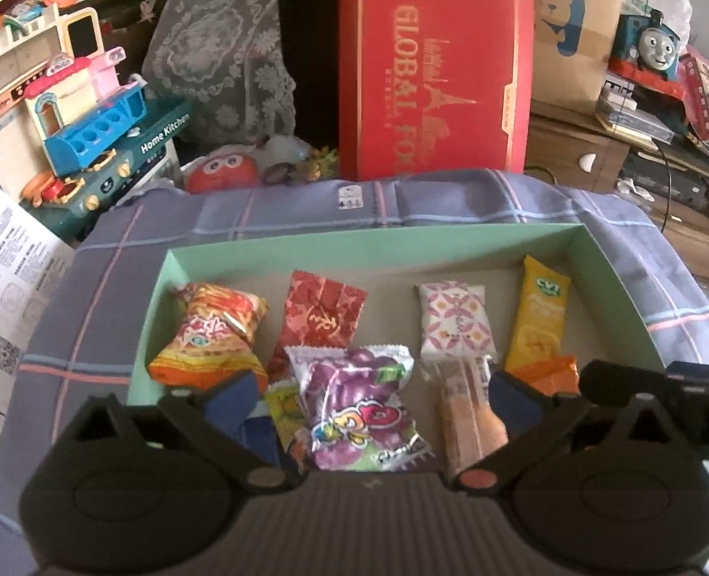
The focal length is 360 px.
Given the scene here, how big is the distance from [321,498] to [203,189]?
76.0cm

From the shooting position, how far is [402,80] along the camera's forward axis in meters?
0.525

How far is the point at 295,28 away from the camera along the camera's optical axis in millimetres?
653

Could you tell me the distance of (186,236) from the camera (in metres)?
0.365

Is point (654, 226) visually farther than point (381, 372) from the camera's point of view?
Yes

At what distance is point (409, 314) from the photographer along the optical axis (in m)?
0.293

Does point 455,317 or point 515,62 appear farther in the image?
point 515,62

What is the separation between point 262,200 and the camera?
40.4 cm

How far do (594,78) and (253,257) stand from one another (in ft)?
2.466

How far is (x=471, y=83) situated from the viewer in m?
0.516

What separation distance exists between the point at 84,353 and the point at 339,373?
0.857ft

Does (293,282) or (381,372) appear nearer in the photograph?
(381,372)

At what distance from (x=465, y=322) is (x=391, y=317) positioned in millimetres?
60

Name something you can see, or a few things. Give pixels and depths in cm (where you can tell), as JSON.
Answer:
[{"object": "red packet", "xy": [322, 314], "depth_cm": 26.3}, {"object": "printed sheet", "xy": [8, 304]}, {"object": "red gift box", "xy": [436, 75], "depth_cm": 51.5}, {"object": "toy train", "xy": [652, 51]}, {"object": "purple grape packet", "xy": [358, 406], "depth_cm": 21.1}, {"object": "green tray", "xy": [611, 284], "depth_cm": 25.7}]

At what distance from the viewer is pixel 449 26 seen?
465 mm

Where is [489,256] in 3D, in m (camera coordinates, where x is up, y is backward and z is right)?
(0.029, -0.312, 0.123)

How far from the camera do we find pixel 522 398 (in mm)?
104

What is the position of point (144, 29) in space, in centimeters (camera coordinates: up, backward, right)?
(82.2, -79.0, -68.9)
